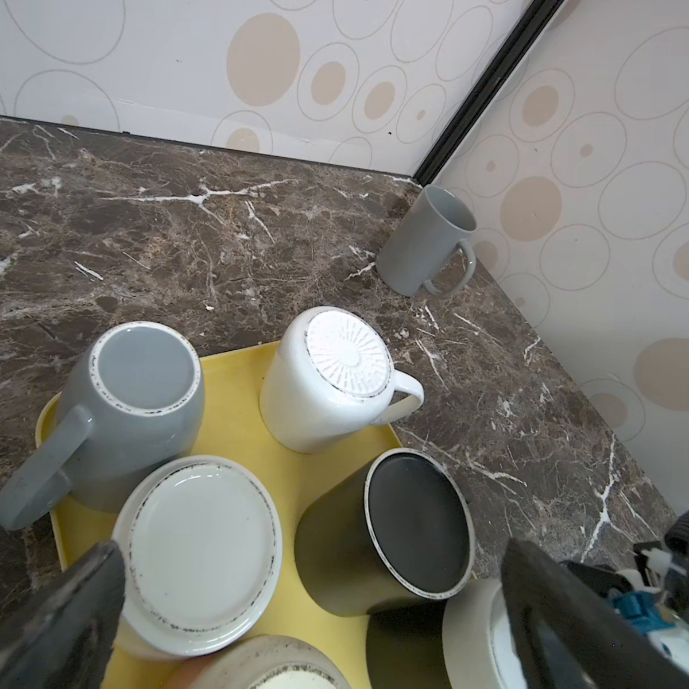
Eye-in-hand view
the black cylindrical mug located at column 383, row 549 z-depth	20.5 centimetres
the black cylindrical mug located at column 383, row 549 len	11.9 centimetres
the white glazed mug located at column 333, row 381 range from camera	26.3 centimetres
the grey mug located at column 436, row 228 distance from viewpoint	45.1 centimetres
